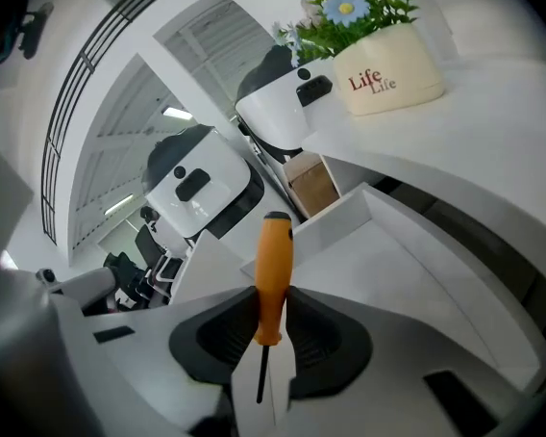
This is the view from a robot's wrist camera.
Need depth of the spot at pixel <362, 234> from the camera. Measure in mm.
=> About 257 mm from the camera.
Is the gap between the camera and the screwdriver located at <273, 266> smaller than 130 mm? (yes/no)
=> Yes.
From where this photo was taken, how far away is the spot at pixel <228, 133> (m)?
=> 1.114 m.
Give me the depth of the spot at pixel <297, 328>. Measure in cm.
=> 8.5 cm, roughly.
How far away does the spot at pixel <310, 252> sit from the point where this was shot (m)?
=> The camera is 0.291 m from the spot at pixel <310, 252>.
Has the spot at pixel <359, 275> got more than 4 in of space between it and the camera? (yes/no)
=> Yes.
